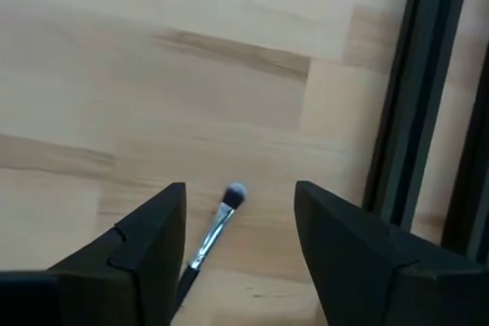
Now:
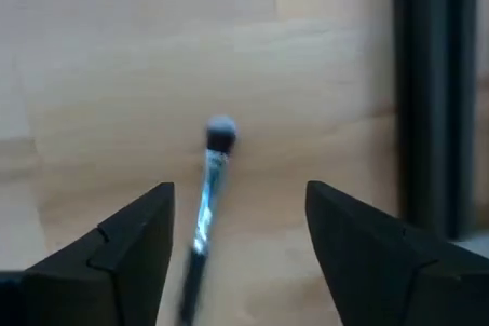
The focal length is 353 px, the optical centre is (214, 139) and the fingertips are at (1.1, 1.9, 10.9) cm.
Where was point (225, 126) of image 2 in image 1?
[239, 189]
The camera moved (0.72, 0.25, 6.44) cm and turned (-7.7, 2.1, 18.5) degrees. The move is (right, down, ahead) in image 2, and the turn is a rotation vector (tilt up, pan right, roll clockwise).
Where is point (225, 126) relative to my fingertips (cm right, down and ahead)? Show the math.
Same point in image 1: (239, 189)
Lens distortion: small
Without the rotation = (239, 189) rotated by (7.7, -2.1, -18.5) degrees = (233, 134)
Parallax in x = 233 - 225 = 8 px, too small to triangulate
Estimated depth: about 14.5 cm
Right of the camera = (x - centre x) * depth / focal length = (225 - 214) * 14.5 / 353 = 0.5 cm
Down from the camera = (y - centre y) * depth / focal length = (126 - 139) * 14.5 / 353 = -0.5 cm
From the fingertips = (right, down, depth) - fingertips = (0.5, -0.5, 14.5) - (1.1, 1.9, 10.9) = (-0.6, -2.4, 3.6) cm
Is that point where the fingertips would close? no
